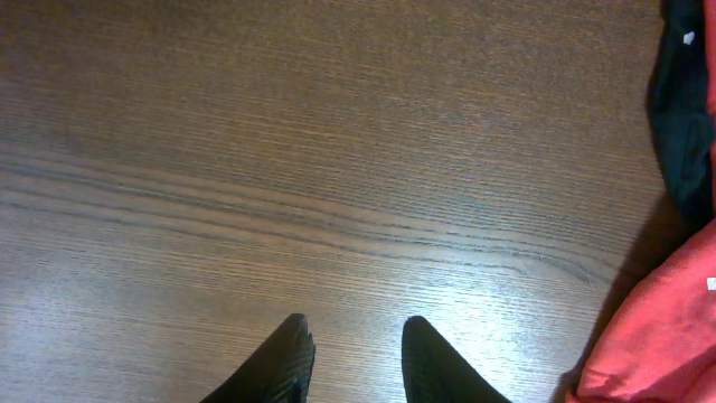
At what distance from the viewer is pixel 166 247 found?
22.2 cm

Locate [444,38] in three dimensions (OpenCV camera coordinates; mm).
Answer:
(47, -86, 191)

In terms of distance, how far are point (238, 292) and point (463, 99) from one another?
17.9cm

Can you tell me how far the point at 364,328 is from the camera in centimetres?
24.0

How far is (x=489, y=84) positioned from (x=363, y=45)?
2.84 inches

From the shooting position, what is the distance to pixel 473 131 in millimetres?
205

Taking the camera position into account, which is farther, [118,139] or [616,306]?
[616,306]

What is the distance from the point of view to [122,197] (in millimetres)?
212

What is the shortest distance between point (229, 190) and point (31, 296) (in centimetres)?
15.0

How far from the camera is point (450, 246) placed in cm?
22.5

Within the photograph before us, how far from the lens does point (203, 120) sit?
0.201 m

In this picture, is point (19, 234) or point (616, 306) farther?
point (616, 306)

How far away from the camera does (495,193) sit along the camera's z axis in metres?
0.215

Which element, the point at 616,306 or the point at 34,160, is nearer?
the point at 34,160

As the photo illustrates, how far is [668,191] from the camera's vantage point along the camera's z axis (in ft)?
0.709

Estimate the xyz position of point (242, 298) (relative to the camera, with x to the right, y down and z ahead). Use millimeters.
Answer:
(-72, 63, 232)

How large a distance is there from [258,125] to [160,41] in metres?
0.066
